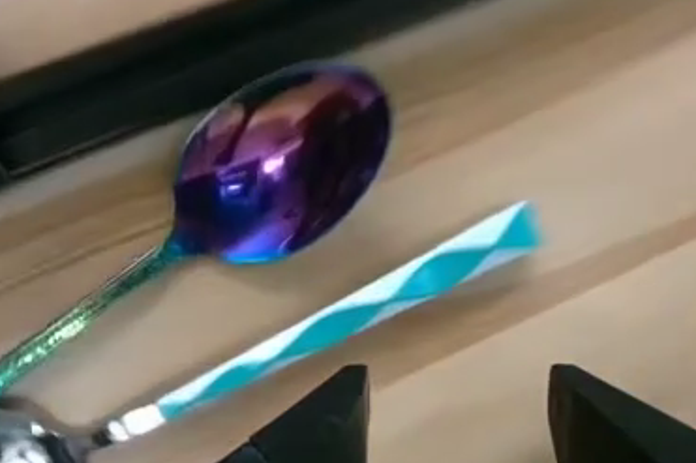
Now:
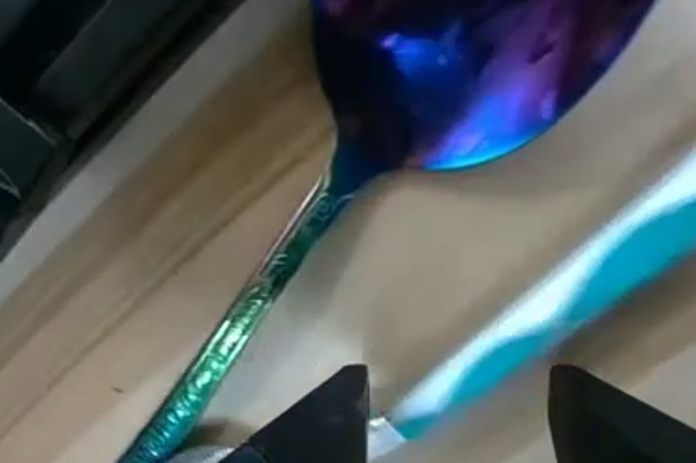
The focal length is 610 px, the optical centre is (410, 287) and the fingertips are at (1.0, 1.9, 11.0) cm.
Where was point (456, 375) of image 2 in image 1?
[209, 380]
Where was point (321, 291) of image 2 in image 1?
[133, 317]
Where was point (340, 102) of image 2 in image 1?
[182, 210]
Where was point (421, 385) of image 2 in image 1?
[183, 386]
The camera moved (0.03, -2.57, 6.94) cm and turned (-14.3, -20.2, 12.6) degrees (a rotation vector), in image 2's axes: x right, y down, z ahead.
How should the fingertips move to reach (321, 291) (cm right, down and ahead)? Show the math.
Same point in image 1: (133, 317)
Lens distortion: small
With the camera's turn undone = (133, 317) rotated by (14.3, 20.2, -12.6) degrees = (359, 200)
Parallax in y = 200 - 291 = -91 px
Pixels from centre = 200 - 287 = -87 px
Depth = (focal length * move down - pixels from centre * move ahead) / parallax = (610 * (-2.57) - (-87) * 6.94) / (-91) = (-1567.7 - (-603.78)) / (-91) = -963.92 / (-91) = 10.6 cm
Right of the camera = (x - centre x) * depth / focal length = (321 - 410) * 10.6 / 610 = -1.5 cm
Down from the camera = (y - centre y) * depth / focal length = (291 - 287) * 10.6 / 610 = 0.1 cm
Offset = (right, down, depth) - fingertips = (-1.5, 0.1, 10.6) - (1.0, 1.9, 11.0) = (-2.5, -1.8, -0.4) cm
Between the fingers? no
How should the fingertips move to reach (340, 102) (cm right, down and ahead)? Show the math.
Same point in image 1: (182, 210)
Lens distortion: small
With the camera's turn undone = (182, 210) rotated by (14.3, 20.2, -12.6) degrees = (373, 87)
Parallax in x = 373 - 340 = 33 px
Pixels from centre = 373 - 410 = -37 px
Depth = (focal length * move right - pixels from centre * move ahead) / parallax = (610 * 0.03 - (-37) * 6.94) / 33 = (18.3 - (-256.78)) / 33 = 275.08 / 33 = 8.3 cm
Right of the camera = (x - centre x) * depth / focal length = (340 - 410) * 8.3 / 610 = -1.0 cm
Down from the camera = (y - centre y) * depth / focal length = (102 - 287) * 8.3 / 610 = -2.5 cm
Offset = (right, down, depth) - fingertips = (-1.0, -2.5, 8.3) - (1.0, 1.9, 11.0) = (-2.0, -4.4, -2.7) cm
Between the fingers? no
